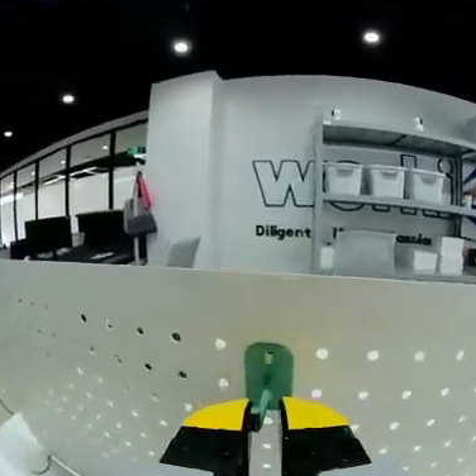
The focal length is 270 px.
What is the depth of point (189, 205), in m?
2.33
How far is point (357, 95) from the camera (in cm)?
209.2
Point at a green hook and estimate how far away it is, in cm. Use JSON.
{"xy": [267, 369], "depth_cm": 13.1}
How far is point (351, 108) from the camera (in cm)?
213.5
